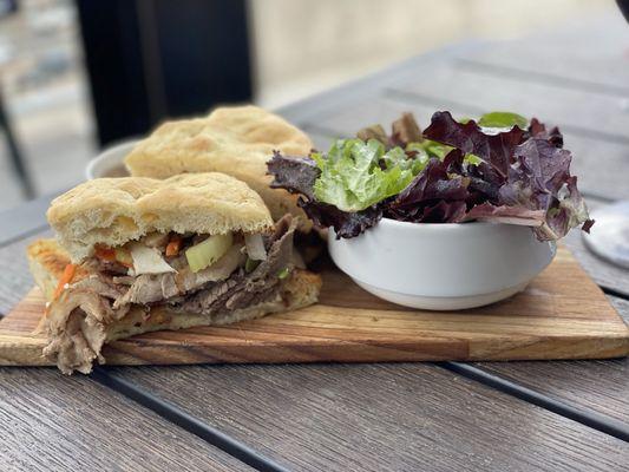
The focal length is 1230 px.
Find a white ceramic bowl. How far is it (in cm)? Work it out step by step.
Location: (441, 261)
Opposite edges: (333, 259), (550, 261)
Span in the image = sqrt((550 - 333)**2 + (261 - 259)**2) = 217 px
Real span ~ 10.2 cm
Distance = focal length * real span / span in the image = 1230 * 10.2 / 217 = 57.8 cm
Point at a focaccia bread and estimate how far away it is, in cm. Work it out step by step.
Location: (136, 315)
Opposite edges: (44, 315), (315, 301)
Span in the image = sqrt((315 - 44)**2 + (315 - 301)**2) = 271 px
Real span ~ 13.2 cm
Distance = focal length * real span / span in the image = 1230 * 13.2 / 271 = 59.9 cm
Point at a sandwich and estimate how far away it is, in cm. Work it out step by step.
Location: (161, 262)
Opposite edges: (35, 279), (290, 241)
Span in the image = sqrt((290 - 35)**2 + (279 - 241)**2) = 258 px
Real span ~ 12.4 cm
Distance = focal length * real span / span in the image = 1230 * 12.4 / 258 = 59.1 cm
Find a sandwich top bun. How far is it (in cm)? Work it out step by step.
Location: (155, 210)
Opposite edges: (48, 220), (261, 201)
Span in the image = sqrt((261 - 48)**2 + (220 - 201)**2) = 214 px
Real span ~ 10.2 cm
Distance = focal length * real span / span in the image = 1230 * 10.2 / 214 = 58.6 cm
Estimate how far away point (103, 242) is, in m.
0.592
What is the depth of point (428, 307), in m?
0.597
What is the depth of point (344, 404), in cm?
55.2
